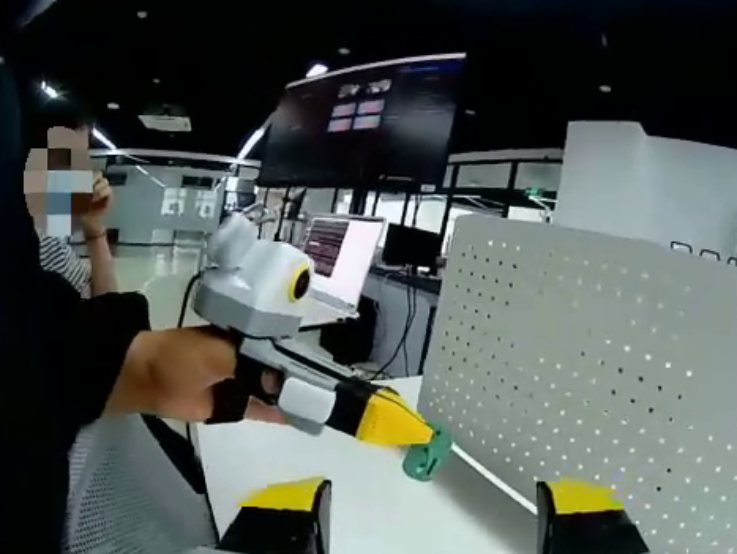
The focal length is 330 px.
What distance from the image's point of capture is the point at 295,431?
1.576 feet

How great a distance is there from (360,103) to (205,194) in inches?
213.72

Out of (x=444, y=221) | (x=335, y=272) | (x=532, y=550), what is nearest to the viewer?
(x=532, y=550)

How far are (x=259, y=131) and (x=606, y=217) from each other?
4.51m

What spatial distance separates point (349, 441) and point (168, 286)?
15.102 feet

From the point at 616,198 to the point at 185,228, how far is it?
234.67 inches

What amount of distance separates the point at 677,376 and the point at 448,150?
575 mm

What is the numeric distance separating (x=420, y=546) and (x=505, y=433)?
0.654 ft

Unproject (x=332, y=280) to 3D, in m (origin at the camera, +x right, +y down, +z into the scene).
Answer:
(-0.097, 0.007, 0.890)

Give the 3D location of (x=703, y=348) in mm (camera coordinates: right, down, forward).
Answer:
(309, 54, 190)

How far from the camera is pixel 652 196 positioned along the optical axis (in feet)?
6.30

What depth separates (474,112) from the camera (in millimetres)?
3255

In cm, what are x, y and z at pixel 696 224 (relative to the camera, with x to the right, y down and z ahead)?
(239.7, -52.9, 158.7)

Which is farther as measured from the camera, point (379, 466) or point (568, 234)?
point (379, 466)

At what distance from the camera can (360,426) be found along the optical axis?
0.18 metres

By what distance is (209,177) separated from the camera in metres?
5.25

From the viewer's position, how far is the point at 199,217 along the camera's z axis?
525.3 centimetres

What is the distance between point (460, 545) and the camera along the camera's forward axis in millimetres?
275

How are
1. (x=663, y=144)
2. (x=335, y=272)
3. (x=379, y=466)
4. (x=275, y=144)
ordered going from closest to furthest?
(x=379, y=466) < (x=335, y=272) < (x=275, y=144) < (x=663, y=144)

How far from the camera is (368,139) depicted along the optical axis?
75.0cm

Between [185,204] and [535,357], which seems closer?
[535,357]

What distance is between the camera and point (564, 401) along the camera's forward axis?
32.4 centimetres

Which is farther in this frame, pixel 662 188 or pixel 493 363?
pixel 662 188
